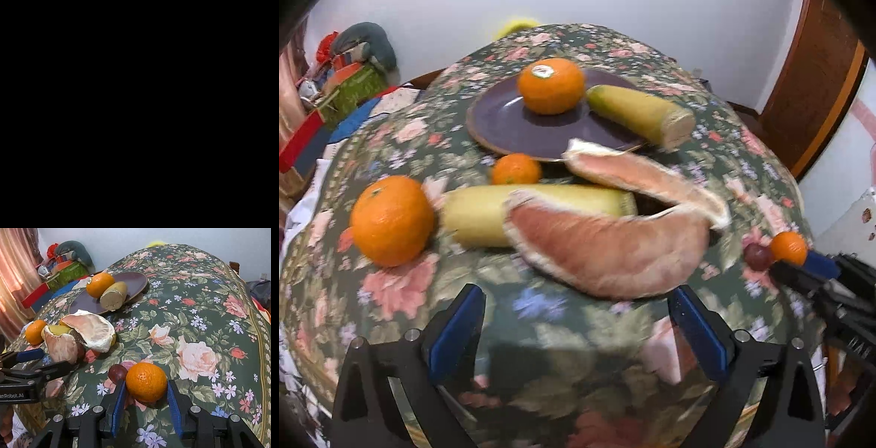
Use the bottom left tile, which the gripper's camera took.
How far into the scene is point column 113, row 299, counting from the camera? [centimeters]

Its depth is about 18.9 centimeters.

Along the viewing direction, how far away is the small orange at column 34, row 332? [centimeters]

Roughly 23.4 centimeters from the viewpoint.

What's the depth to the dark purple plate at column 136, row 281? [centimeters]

I'd estimate 29.2 centimeters.

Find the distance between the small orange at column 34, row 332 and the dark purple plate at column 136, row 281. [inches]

Somewhere around 10.0 inches.

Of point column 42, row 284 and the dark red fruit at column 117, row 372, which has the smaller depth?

Looks like the dark red fruit at column 117, row 372.

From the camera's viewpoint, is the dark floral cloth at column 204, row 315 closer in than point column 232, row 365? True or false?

False.

